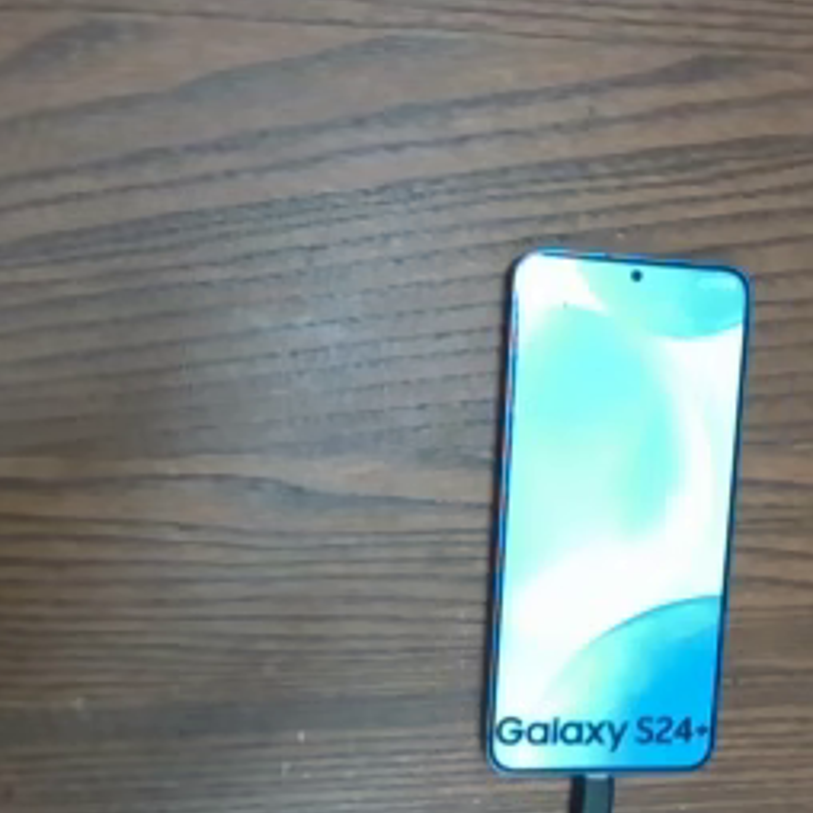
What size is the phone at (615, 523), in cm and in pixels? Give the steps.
Real size ~ 15.7 cm
Edges: (598, 770), (634, 256)
Apparent size = sqrt((634 - 598)**2 + (770 - 256)**2) = 515 px
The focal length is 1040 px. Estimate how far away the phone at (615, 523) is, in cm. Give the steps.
Distance from the camera = focal length * real size / apparent size = 1040 * 15.7 / 515 = 31.7 cm
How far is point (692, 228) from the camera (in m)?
0.320
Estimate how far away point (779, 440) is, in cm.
33.4
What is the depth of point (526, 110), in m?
0.306
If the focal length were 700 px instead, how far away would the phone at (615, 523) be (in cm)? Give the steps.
Distance from the camera = focal length * real size / apparent size = 700 * 15.7 / 515 = 21.3 cm
